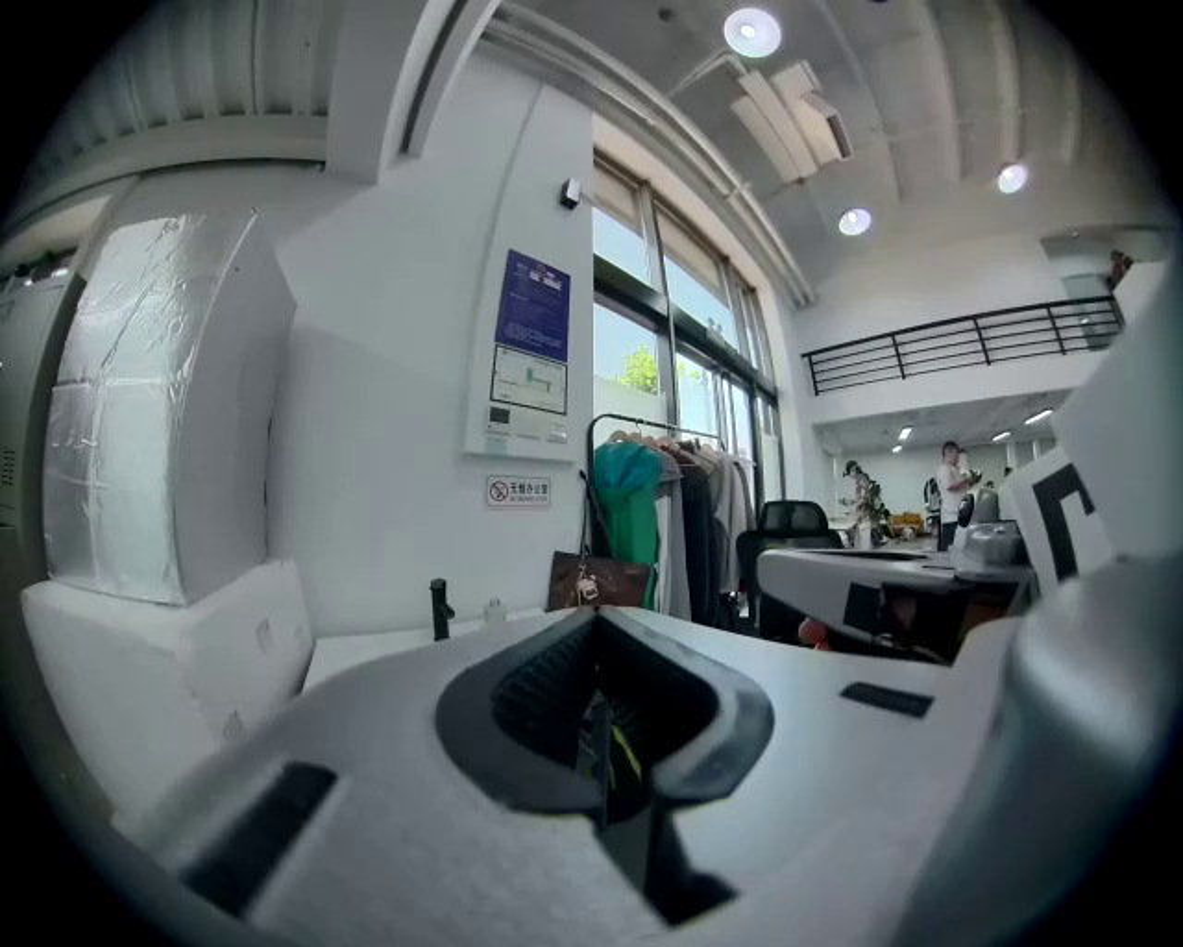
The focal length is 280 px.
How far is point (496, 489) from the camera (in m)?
0.92
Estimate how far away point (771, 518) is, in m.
1.21
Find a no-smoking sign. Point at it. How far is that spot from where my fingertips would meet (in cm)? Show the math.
Where the fingertips would meet: at (611, 600), depth ~ 11.0 cm
No-smoking sign: at (503, 491), depth ~ 93.1 cm
Ahead = object depth - fingertip depth = 93.1 - 11.0 = 82.1 cm
Right of the fingertips ~ -31.0 cm
Down from the fingertips ~ 1.1 cm
Distance = sqrt(ahead**2 + right**2 + down**2) = sqrt(82.1**2 + (-31.0)**2 + 1.1**2) = 87.8 cm
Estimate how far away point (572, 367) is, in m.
1.10
